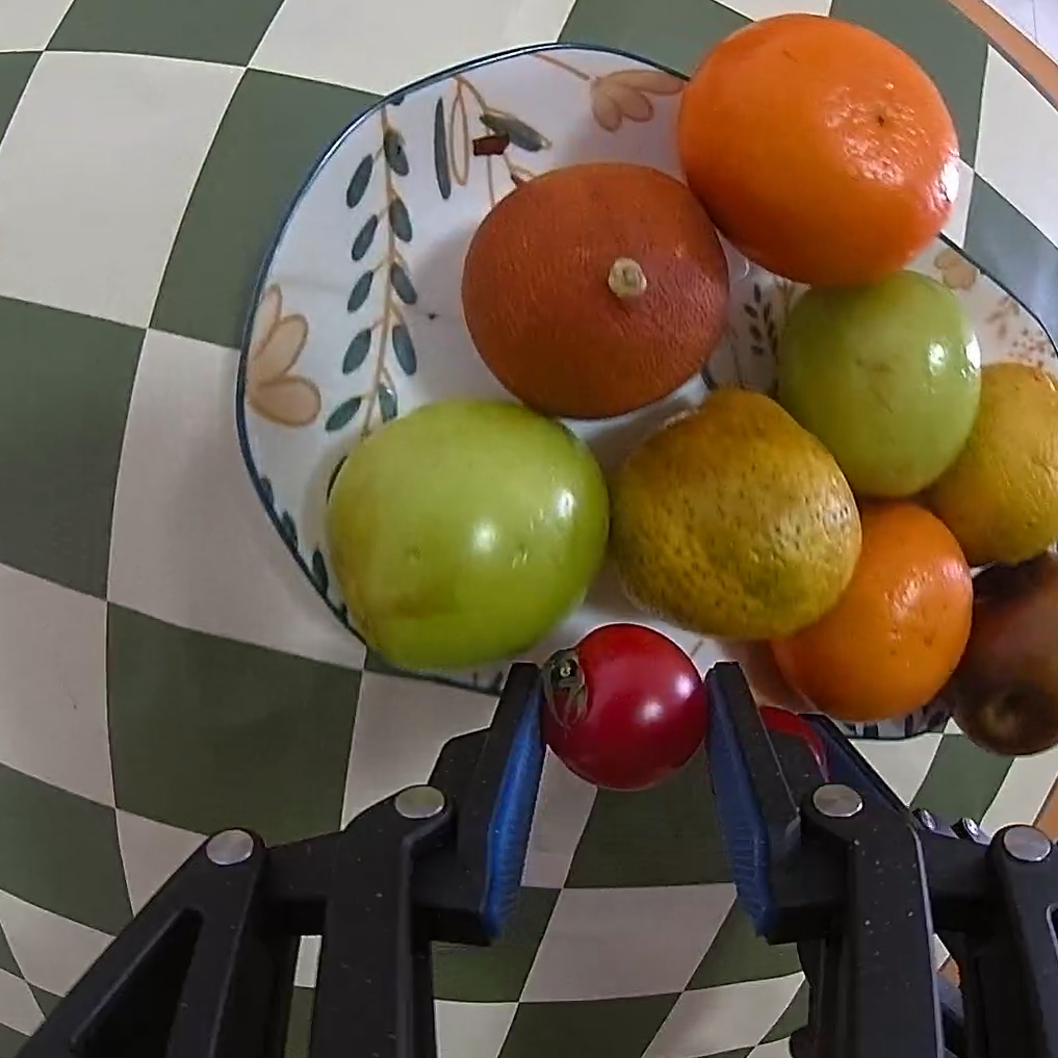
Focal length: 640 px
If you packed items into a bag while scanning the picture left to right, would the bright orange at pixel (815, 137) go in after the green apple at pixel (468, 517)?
Yes.
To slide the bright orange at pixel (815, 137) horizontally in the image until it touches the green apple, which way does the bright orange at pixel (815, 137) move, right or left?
Left.
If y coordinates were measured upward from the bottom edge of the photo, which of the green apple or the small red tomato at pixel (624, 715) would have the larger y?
The green apple.
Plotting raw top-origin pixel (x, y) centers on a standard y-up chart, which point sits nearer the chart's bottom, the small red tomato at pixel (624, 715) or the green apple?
The green apple.
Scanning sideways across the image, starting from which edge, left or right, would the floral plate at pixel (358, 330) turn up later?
Right.
